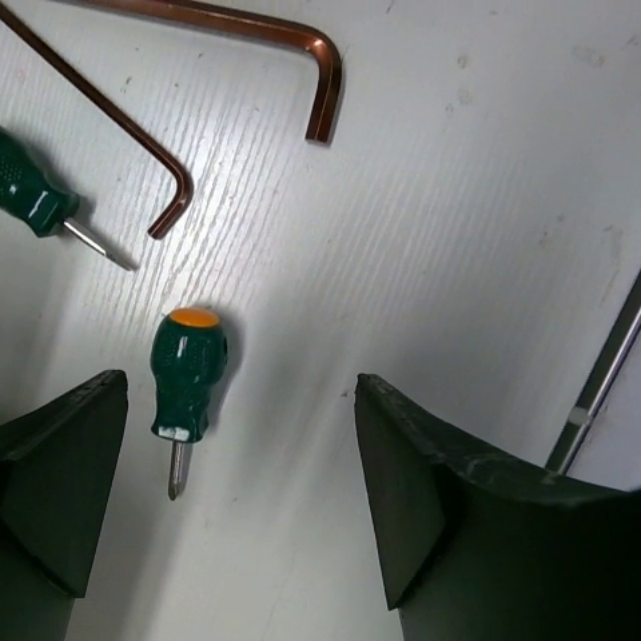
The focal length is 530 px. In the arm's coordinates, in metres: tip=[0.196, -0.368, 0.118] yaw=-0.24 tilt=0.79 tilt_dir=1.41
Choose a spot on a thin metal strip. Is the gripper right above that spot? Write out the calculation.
Thin metal strip: at (628, 307)
Spot straight below the gripper: (264, 340)
Error right in the picture ≈ 0.164 m
Error up in the picture ≈ 0.016 m
Picture right, in the arm's axes = (cos(yaw), sin(yaw)) = (cos(-0.24), sin(-0.24)) = (0.971, -0.238)
Picture up, in the arm's axes = (-sin(yaw), cos(yaw)) = (0.238, 0.971)
Move = error right * picture right + error up * picture up = 0.164 * (0.971, -0.238) + 0.016 * (0.238, 0.971) = (0.163, -0.023) m
Goal = tip + move = (0.196, -0.368) + (0.163, -0.023) = (0.359, -0.391) m
Length of the move = sqrt(0.163^2 + (-0.023)^2) = 0.165 m
Lined up (within 0.02 m)? 0.165 >= 0.02, so no
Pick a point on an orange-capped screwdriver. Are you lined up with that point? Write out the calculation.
Orange-capped screwdriver: at (190, 367)
Spot straight below the gripper: (264, 340)
Error right in the picture ≈ -0.031 m
Error up in the picture ≈ -0.010 m
Picture right, in the arm's axes = (cos(yaw), sin(yaw)) = (cos(-0.24), sin(-0.24)) = (0.971, -0.238)
Picture up, in the arm's axes = (-sin(yaw), cos(yaw)) = (0.238, 0.971)
Move = error right * picture right + error up * picture up = -0.031 * (0.971, -0.238) + (-0.010) * (0.238, 0.971) = (-0.032, -0.002) m
Goal = tip + move = (0.196, -0.368) + (-0.032, -0.002) = (0.164, -0.370) m
Length of the move = sqrt((-0.032)^2 + (-0.002)^2) = 0.032 m
Lined up (within 0.02 m)? 0.032 >= 0.02, so no
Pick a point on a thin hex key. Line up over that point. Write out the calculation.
Thin hex key: at (151, 146)
Spot straight below the gripper: (264, 340)
Error right in the picture ≈ -0.052 m
Error up in the picture ≈ 0.090 m
Picture right, in the arm's axes = (cos(yaw), sin(yaw)) = (cos(-0.24), sin(-0.24)) = (0.971, -0.238)
Picture up, in the arm's axes = (-sin(yaw), cos(yaw)) = (0.238, 0.971)
Move = error right * picture right + error up * picture up = -0.052 * (0.971, -0.238) + 0.090 * (0.238, 0.971) = (-0.029, 0.100) m
Goal = tip + move = (0.196, -0.368) + (-0.029, 0.100) = (0.167, -0.268) m
Length of the move = sqrt((-0.029)^2 + 0.100^2) = 0.104 m
Lined up before moving (within 0.02 m)? 0.104 >= 0.02, so no
